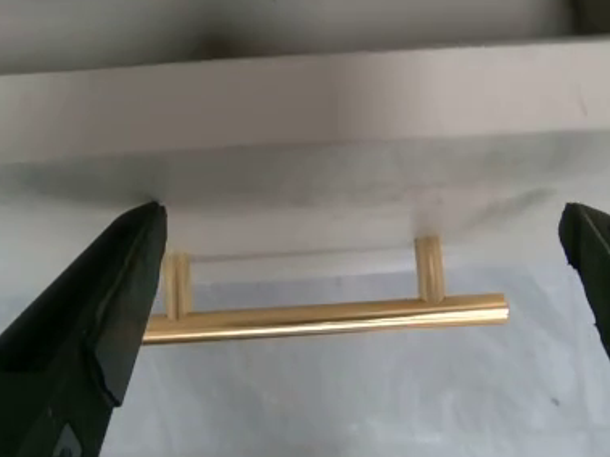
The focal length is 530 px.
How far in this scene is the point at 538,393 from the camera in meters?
0.631

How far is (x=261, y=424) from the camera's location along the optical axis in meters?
0.643

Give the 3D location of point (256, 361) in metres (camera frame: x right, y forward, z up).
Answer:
(-0.060, 0.657, -0.166)

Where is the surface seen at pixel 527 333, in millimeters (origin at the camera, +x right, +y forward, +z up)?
(280, 647, -133)

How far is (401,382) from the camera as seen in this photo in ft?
2.109

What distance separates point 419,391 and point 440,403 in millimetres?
29

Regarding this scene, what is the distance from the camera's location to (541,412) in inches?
24.69

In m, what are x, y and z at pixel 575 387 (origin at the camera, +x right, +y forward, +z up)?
(0.335, 0.631, -0.197)

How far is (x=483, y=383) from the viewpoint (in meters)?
0.637

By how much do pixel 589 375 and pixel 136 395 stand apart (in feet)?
1.852

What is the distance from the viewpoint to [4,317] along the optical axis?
69.7 cm

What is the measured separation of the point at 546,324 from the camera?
0.648 meters

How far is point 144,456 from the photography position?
0.643 metres

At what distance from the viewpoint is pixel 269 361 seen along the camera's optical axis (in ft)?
2.154
